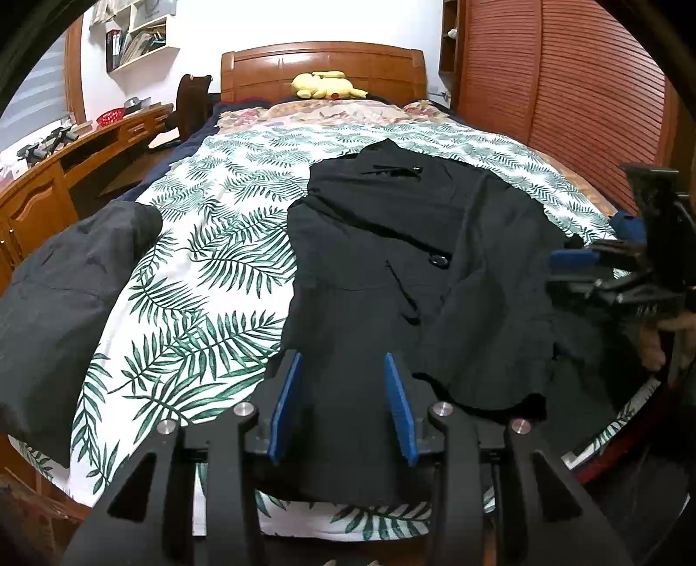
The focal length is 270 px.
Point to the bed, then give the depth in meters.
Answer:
(226, 244), 0.315 meters

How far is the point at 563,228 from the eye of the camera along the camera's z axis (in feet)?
1.306

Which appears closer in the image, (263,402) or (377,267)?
(263,402)

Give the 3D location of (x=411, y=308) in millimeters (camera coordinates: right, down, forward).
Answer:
(54, 15, 218)

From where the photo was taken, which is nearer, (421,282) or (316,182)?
(421,282)

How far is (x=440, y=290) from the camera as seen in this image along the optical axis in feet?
0.783

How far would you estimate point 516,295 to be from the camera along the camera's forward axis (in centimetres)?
23.3

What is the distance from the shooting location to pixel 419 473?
0.110 metres

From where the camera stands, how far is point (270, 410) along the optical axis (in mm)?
75

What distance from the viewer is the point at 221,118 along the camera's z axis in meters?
1.169

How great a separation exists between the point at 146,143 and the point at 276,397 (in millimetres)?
1855

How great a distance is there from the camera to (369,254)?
10.97 inches

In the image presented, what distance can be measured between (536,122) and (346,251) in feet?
4.076

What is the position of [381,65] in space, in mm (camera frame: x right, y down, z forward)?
(253, -1591, 1381)

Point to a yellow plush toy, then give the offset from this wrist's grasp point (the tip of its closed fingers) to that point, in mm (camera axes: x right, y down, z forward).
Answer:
[324,85], offset (-130, -1292, 1154)

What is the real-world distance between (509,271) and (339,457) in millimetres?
261

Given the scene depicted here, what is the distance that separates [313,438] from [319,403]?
0.024m

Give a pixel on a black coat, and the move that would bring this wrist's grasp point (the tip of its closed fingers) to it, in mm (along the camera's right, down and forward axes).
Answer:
(392, 270), offset (46, -54, 129)

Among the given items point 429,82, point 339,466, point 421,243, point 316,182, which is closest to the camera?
point 339,466

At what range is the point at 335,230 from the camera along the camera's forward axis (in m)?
0.305
